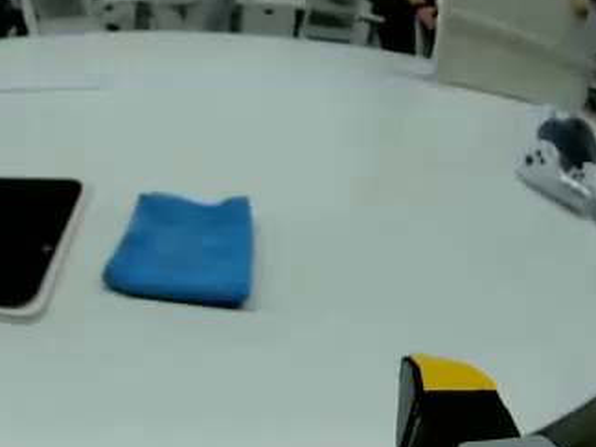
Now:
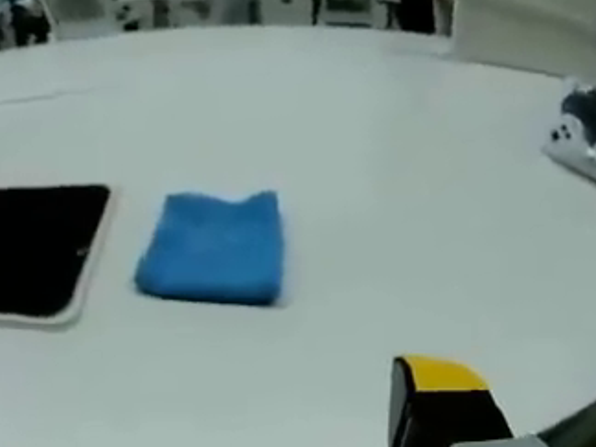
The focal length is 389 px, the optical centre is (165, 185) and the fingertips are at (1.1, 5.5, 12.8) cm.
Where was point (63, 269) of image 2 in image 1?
[31, 262]
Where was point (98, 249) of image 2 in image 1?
[67, 244]
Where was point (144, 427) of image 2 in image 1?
[113, 426]
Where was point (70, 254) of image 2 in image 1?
[38, 248]
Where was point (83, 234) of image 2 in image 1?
[53, 228]
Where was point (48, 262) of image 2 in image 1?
[16, 254]
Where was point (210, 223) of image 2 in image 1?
[182, 224]
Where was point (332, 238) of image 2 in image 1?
[304, 245]
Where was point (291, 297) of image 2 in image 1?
[262, 300]
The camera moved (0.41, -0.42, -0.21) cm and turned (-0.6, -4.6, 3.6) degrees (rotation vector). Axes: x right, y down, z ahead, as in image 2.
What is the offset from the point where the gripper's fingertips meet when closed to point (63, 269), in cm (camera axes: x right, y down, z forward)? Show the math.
Match in image 1: (31, 262)
Lens distortion: small
Without the rotation = (31, 262) rotated by (0.6, 4.6, -3.6) degrees = (70, 263)
Disparity in x = 70 − 63 = 7 px, too small to triangulate
Depth by eye ≈ 26.9 cm
Right of the camera ≈ -7.3 cm
Down from the camera ≈ 6.0 cm
From the fingertips = (right, down, depth) − fingertips = (-7.3, 6.0, 26.9) − (1.1, 5.5, 12.8) = (-8.4, 0.5, 14.1) cm
Is that point where the fingertips would close? no
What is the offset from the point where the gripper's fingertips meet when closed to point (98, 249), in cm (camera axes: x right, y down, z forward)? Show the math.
Match in image 1: (67, 244)
Lens distortion: small
Without the rotation = (67, 244) rotated by (0.6, 4.6, -3.6) degrees = (103, 244)
Disparity in x = 103 − 98 = 5 px, too small to triangulate
Depth by eye ≈ 28.7 cm
Right of the camera = (x − centre x) × depth ÷ focal length = (98 − 165) × 28.7 ÷ 389 = -4.9 cm
Down from the camera = (y − centre y) × depth ÷ focal length = (249 − 185) × 28.7 ÷ 389 = 4.7 cm
From the fingertips = (right, down, depth) − fingertips = (-4.9, 4.7, 28.7) − (1.1, 5.5, 12.8) = (-6.0, -0.8, 15.9) cm
Is that point where the fingertips would close? no
